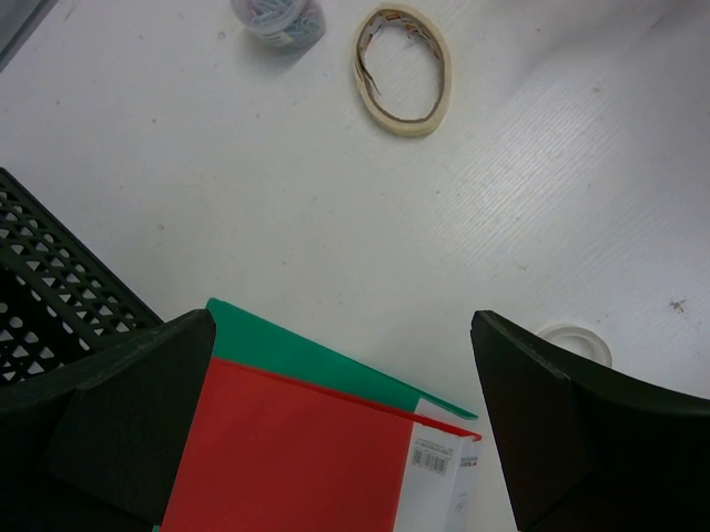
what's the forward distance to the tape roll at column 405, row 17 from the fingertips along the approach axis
Depth-wise, along the approach, the tape roll at column 405, row 17 lies in front of the fingers by 29.2 centimeters.
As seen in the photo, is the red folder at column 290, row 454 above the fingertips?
No.
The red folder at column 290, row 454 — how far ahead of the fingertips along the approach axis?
The approach-axis offset between the TCP and the red folder at column 290, row 454 is 2.4 centimeters.
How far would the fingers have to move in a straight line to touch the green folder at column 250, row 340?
Distance from the claw tips to the green folder at column 250, row 340 is estimated at 24.2 centimeters.
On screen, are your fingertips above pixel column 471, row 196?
No.
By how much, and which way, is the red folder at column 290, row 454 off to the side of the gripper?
The left-right offset of the red folder at column 290, row 454 with respect to the end effector is 4.9 centimeters left.
